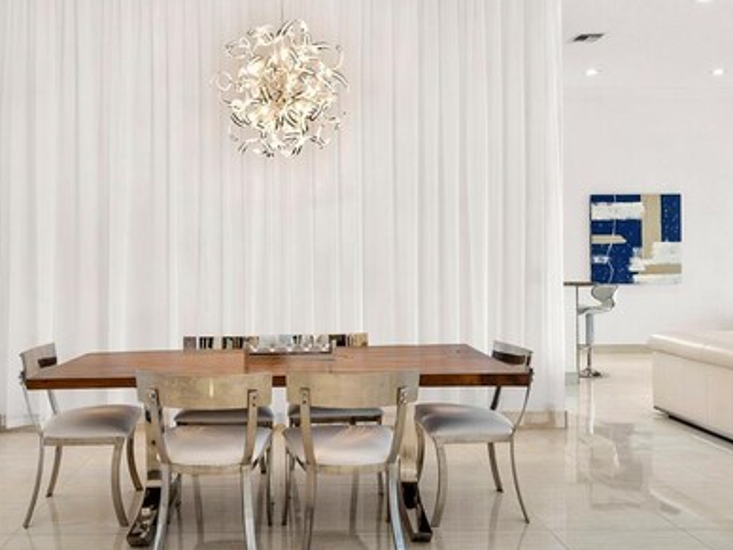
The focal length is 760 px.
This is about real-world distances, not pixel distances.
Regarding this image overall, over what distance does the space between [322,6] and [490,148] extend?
1.60 meters

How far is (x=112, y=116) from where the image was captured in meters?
5.33

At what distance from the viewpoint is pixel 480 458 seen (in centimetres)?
473

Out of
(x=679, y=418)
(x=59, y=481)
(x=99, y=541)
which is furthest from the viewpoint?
(x=679, y=418)

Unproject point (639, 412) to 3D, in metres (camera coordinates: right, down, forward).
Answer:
(2.15, 1.10, 6.29)

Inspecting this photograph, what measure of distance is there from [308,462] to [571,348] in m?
7.59

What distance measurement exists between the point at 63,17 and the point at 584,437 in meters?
4.69

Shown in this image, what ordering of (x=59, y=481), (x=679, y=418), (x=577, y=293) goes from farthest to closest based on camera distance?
(x=577, y=293), (x=679, y=418), (x=59, y=481)

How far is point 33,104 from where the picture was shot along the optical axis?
17.2ft

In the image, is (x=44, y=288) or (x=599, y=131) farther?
(x=599, y=131)

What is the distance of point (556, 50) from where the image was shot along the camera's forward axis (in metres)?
5.70

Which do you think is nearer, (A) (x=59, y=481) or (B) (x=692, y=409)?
(A) (x=59, y=481)

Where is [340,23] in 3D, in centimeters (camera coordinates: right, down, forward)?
(-19, -183, 557)

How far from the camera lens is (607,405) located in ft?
21.7

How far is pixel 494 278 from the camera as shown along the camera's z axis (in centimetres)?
565

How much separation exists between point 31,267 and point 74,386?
2551mm

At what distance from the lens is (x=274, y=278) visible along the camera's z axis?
215 inches

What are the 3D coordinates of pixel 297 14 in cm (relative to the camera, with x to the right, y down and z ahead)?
(-51, -191, 558)

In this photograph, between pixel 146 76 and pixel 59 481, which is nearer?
pixel 59 481

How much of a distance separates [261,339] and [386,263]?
1897 millimetres

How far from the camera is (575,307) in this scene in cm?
927

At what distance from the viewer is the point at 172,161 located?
5370 millimetres

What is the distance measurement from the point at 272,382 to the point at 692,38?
21.2 ft
